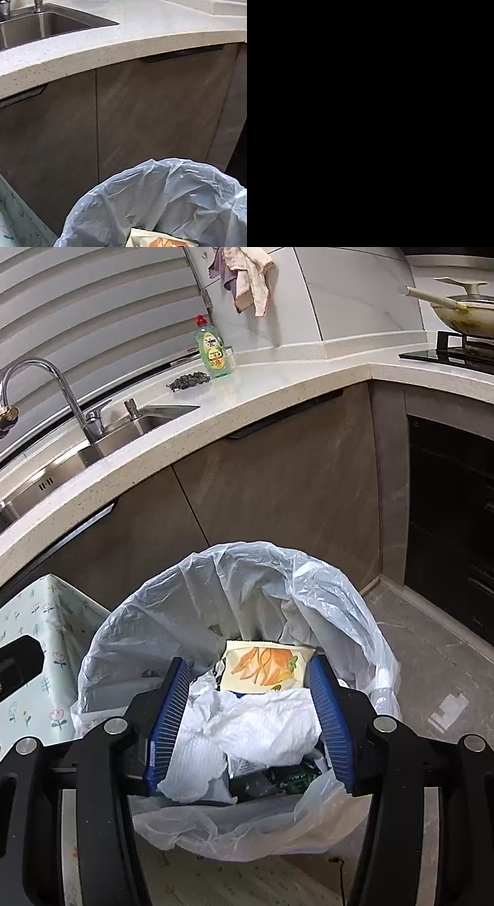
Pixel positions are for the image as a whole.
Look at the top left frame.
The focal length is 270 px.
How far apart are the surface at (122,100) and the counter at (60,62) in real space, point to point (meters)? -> They're about 0.189m apart.
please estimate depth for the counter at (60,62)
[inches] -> About 16.5in from the camera.
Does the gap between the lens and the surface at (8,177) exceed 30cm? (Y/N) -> Y
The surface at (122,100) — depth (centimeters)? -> It's about 57.3cm away.
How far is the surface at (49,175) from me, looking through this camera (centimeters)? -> Roughly 55.1cm from the viewpoint.
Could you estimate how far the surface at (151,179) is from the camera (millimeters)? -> The camera is 303mm from the surface at (151,179).
